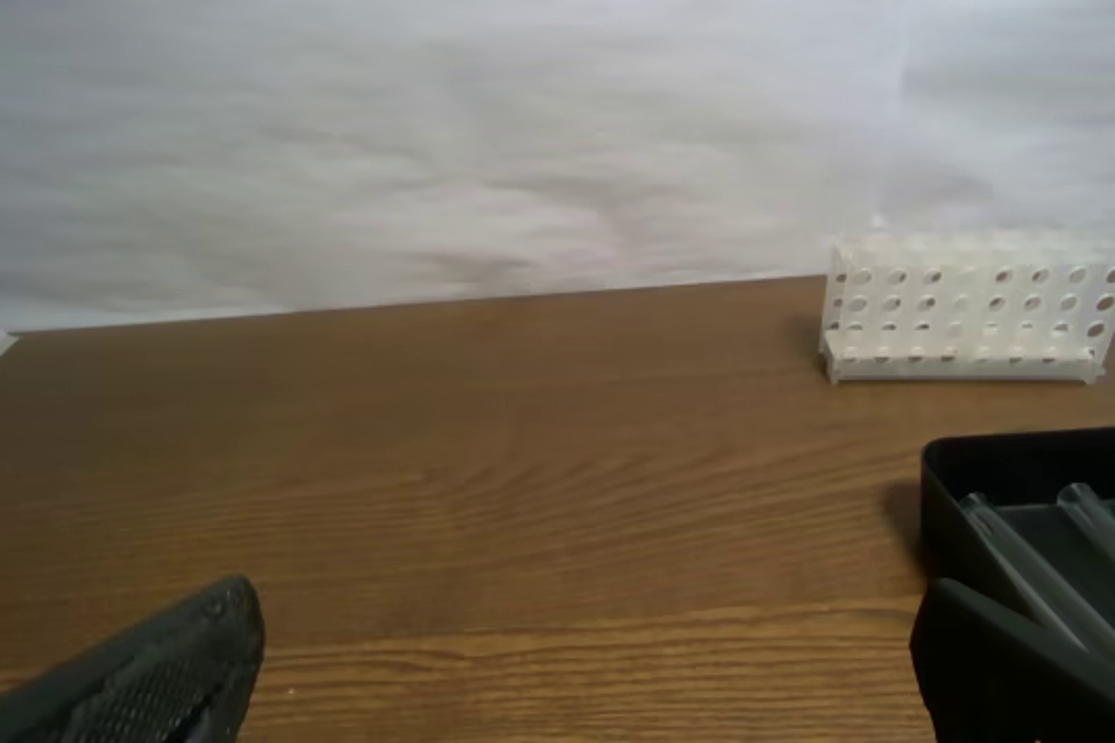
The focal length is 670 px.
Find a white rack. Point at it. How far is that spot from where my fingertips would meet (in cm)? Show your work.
Where the fingertips would meet: at (583, 620), depth ≈ 9.6 cm
White rack: at (975, 306), depth ≈ 45.1 cm
Ahead = object depth − fingertip depth = 45.1 − 9.6 = 35.5 cm
Right of the fingertips ≈ 26.7 cm
Down from the fingertips ≈ -8.1 cm
Straight-line distance = √(ahead² + right² + down²) = √(35.5² + 26.7² + (-8.1)²) = 45.2 cm
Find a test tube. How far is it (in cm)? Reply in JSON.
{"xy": [1080, 504], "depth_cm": 34.0}
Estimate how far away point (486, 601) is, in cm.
32.2
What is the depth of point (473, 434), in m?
0.45
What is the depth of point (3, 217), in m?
0.59
